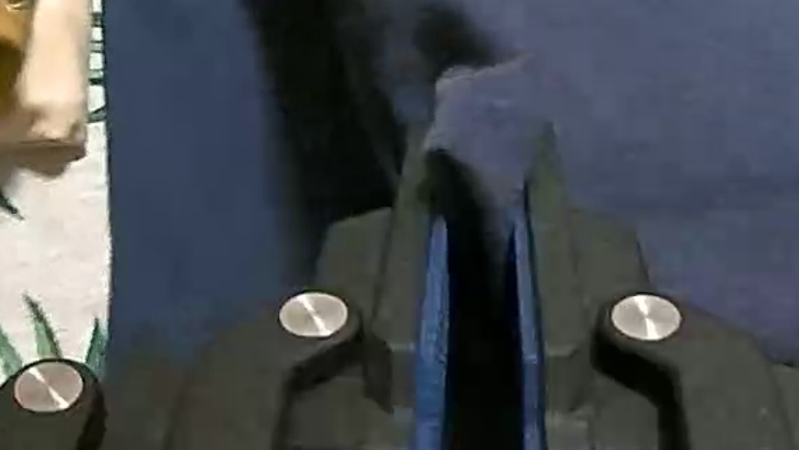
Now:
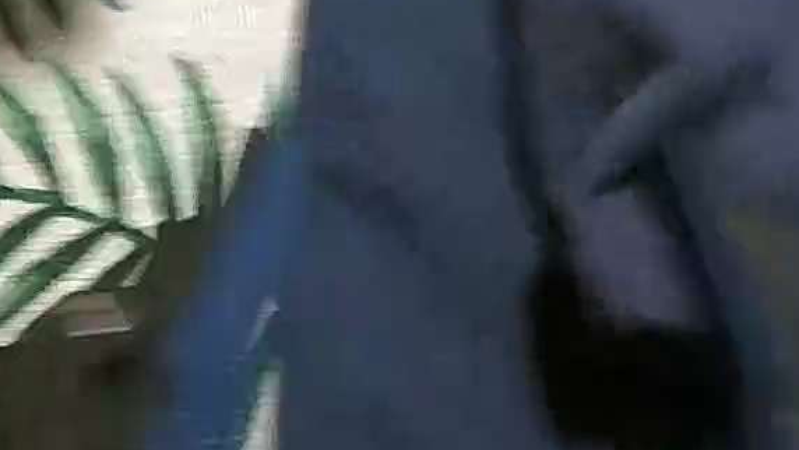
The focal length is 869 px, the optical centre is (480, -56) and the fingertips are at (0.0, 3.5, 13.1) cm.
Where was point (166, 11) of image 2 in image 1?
[15, 262]
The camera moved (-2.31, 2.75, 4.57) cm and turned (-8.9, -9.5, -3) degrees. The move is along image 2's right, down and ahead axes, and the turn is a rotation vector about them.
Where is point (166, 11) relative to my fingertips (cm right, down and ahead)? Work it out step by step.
In image 1: (15, 262)
Lens distortion: too large to triangulate
Depth by eye ≈ 14.5 cm
Right of the camera ≈ -5.5 cm
Down from the camera ≈ 1.2 cm
Offset = (right, down, depth) - fingertips = (-5.5, 1.2, 14.5) - (0.0, 3.5, 13.1) = (-5.5, -2.3, 1.4) cm
Between the fingers? no
